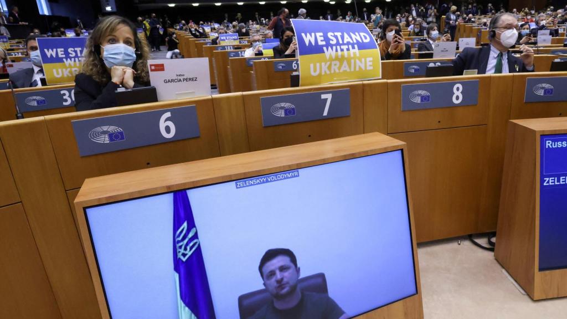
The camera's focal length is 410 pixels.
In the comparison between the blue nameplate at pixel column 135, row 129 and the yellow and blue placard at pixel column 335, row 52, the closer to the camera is the blue nameplate.
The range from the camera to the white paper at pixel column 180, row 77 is 1.65 m.
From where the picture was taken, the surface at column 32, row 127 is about 1.39 m away.
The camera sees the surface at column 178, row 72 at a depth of 1.66 m.
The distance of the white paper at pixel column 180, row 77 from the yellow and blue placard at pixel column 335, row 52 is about 0.76 m.
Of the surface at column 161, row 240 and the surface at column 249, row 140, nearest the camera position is the surface at column 161, row 240.
